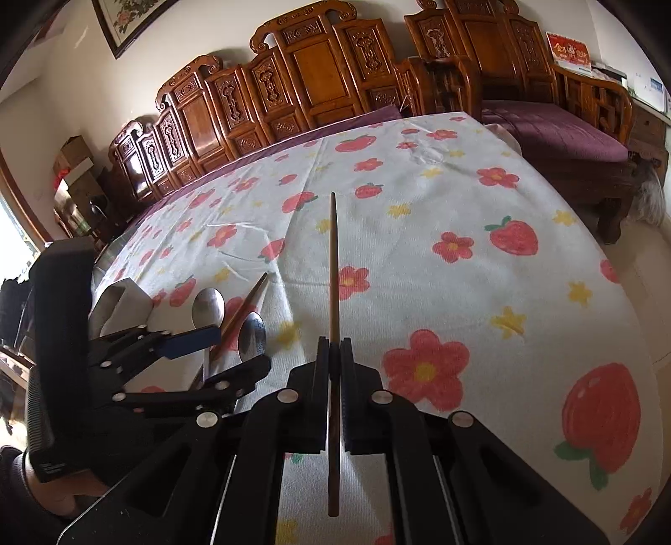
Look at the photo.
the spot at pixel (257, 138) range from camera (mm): 1107
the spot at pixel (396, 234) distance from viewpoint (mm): 234
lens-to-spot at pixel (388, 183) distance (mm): 297
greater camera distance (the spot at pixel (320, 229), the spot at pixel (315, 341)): spot at pixel (320, 229)
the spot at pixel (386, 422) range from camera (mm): 70
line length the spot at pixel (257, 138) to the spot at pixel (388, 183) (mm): 1103
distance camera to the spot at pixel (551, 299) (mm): 139
